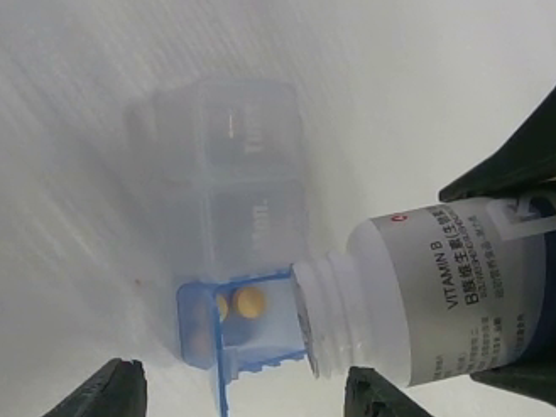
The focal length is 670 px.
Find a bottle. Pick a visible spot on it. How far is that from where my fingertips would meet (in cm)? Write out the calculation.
Where the fingertips would meet: at (243, 378), depth ≈ 14.9 cm
Bottle: at (438, 292), depth ≈ 17.0 cm
Forward = object depth − fingertip depth = 17.0 − 14.9 = 2.1 cm
Right of the fingertips ≈ 4.9 cm
Down from the fingertips ≈ -1.9 cm
Total distance = √(forward² + right² + down²) = √(2.1² + 4.9² + (-1.9)²) = 5.7 cm
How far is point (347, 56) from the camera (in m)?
0.250
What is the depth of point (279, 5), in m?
0.227
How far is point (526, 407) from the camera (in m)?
0.353
